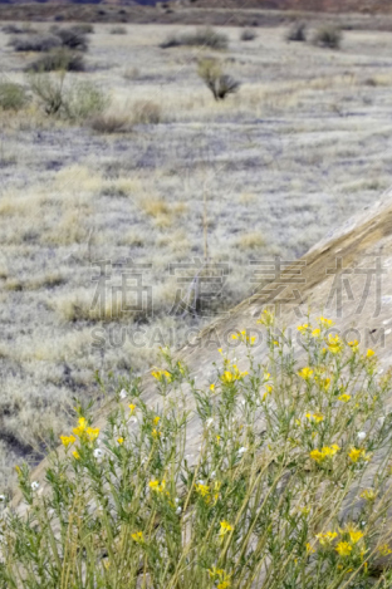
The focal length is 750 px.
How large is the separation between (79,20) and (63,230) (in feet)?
128

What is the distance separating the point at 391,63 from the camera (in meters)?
26.8

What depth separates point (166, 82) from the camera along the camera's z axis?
20859 mm

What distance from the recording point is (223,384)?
1997mm

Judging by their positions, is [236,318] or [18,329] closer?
[236,318]

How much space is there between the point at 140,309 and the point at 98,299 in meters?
0.45

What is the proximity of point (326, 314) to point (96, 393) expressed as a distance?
2.11 metres

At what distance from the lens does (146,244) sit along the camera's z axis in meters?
8.51

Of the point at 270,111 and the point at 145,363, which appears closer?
the point at 145,363

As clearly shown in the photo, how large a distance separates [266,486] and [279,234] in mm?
6778

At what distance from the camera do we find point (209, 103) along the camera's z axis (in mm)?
17158

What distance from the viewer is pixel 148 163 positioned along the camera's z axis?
12.0 m

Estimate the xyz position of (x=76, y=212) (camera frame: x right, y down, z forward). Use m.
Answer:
(-1.45, -0.99, 9.20)

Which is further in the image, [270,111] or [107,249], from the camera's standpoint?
[270,111]

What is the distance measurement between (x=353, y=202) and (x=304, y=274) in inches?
232

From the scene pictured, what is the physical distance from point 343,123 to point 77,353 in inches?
439

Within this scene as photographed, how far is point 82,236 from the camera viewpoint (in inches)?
340

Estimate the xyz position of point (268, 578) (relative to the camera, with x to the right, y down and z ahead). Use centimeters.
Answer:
(18, 70, 183)

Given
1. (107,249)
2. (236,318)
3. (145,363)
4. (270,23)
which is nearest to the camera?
(236,318)

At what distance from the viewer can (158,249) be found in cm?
832

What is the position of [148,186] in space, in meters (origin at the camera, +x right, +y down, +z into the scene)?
(-0.66, -1.52, 10.66)

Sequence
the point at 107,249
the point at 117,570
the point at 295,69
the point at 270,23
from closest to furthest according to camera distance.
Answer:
the point at 117,570 < the point at 107,249 < the point at 295,69 < the point at 270,23

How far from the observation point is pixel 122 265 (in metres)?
7.88
